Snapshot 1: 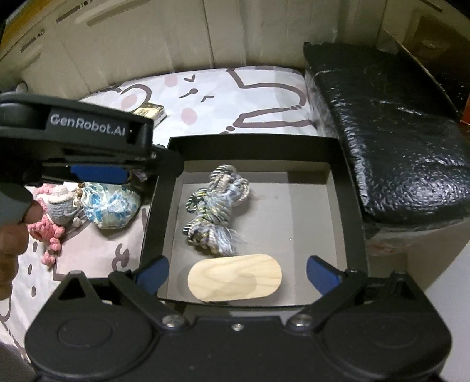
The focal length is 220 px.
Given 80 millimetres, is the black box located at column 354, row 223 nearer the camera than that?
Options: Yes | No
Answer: No
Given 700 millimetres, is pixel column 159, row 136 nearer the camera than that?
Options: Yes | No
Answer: Yes
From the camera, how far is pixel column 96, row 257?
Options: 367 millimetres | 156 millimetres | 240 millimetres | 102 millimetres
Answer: 240 millimetres
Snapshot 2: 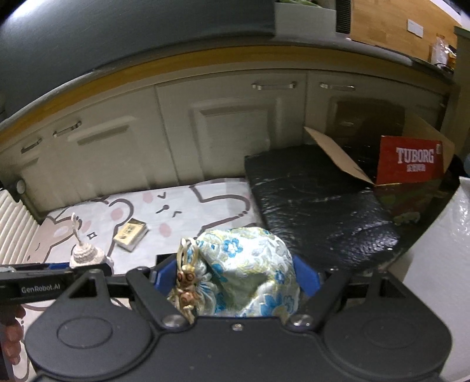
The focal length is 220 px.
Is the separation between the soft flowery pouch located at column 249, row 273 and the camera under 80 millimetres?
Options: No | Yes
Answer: No
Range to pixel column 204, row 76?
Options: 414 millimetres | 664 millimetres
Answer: 414 millimetres
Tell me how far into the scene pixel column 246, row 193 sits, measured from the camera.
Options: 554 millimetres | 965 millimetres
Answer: 554 millimetres
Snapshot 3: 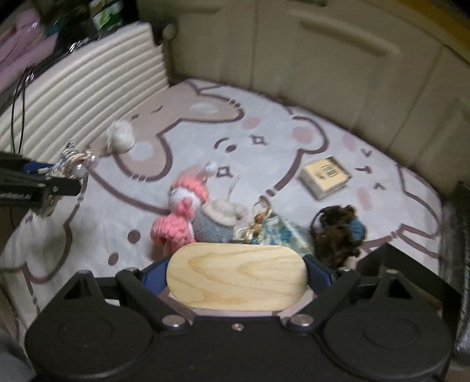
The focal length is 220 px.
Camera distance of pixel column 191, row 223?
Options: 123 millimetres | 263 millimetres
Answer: 263 millimetres
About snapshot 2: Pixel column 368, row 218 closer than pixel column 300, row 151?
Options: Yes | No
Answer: Yes
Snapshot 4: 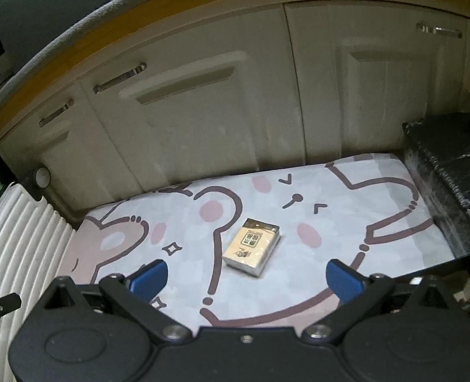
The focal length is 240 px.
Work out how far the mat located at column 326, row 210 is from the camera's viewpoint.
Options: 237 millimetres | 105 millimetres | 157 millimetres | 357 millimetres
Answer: 357 millimetres
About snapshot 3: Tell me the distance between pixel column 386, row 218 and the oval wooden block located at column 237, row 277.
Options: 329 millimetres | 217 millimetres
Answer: 329 millimetres
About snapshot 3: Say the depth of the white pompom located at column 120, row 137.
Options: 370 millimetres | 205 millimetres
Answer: 370 millimetres
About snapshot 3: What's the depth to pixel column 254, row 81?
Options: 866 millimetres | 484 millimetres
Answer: 484 millimetres
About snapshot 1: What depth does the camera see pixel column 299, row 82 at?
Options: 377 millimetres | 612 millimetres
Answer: 377 millimetres
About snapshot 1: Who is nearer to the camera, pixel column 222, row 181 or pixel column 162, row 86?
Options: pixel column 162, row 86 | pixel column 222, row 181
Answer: pixel column 222, row 181
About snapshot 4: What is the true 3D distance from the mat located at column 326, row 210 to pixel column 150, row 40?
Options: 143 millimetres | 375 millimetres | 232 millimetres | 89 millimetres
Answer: 375 millimetres
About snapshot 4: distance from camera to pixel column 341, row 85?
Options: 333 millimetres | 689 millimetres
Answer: 333 millimetres
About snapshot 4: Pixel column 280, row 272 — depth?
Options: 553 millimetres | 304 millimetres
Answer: 304 millimetres
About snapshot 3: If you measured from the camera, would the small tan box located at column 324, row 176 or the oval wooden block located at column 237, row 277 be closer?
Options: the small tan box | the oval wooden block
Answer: the oval wooden block
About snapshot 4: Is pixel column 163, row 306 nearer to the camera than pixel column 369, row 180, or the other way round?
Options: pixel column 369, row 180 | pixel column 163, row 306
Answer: pixel column 163, row 306
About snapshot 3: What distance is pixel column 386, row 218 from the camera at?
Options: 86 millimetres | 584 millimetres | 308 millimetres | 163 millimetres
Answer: 308 millimetres
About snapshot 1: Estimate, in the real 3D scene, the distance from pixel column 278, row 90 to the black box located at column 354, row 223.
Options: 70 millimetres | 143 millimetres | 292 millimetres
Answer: 292 millimetres
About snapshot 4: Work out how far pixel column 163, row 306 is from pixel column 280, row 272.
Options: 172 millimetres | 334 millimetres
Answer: 172 millimetres
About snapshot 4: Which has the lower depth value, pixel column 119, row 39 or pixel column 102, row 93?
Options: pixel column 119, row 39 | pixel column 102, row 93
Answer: pixel column 119, row 39
